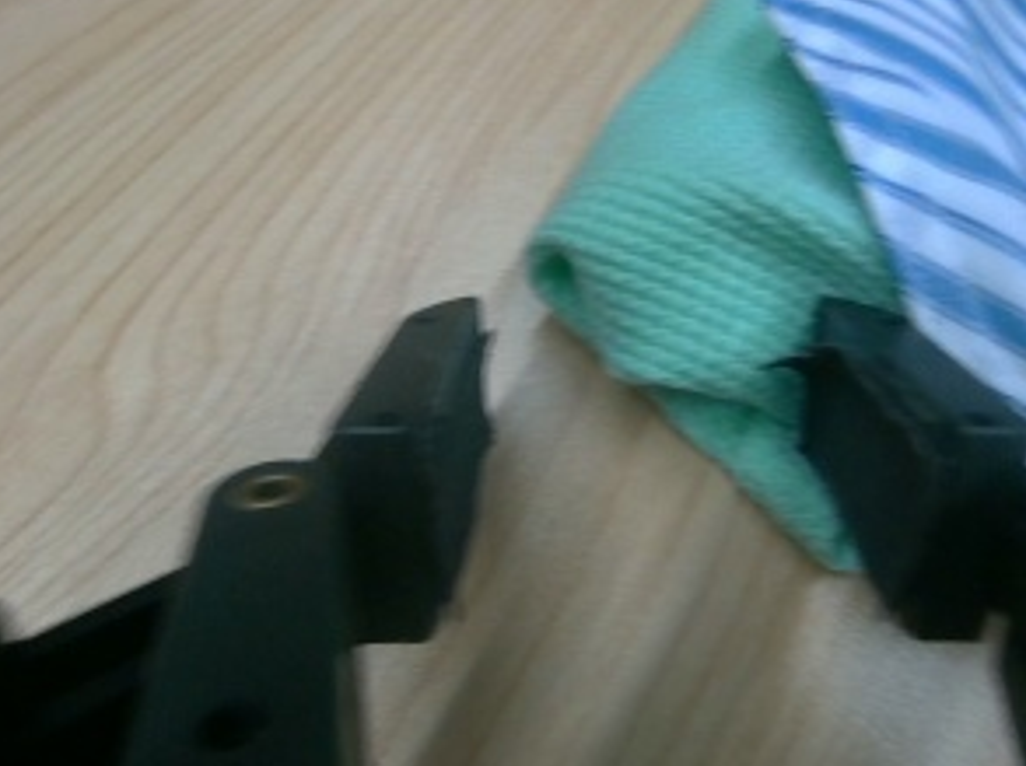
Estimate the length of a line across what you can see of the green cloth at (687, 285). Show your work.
True span ≈ 4.7 cm
Edges: (553, 314), (882, 244)
Span in the image = √((882 - 553)² + (314 - 244)²) = 336 px
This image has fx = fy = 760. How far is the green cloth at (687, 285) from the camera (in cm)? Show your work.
Depth = focal length · true span / span in the image = 760 · 4.7 / 336 = 10.6 cm
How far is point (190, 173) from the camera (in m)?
0.129
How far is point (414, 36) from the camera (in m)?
0.146
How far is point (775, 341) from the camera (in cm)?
9.2
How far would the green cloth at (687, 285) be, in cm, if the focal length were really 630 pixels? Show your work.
Depth = focal length · true span / span in the image = 630 · 4.7 / 336 = 8.8 cm
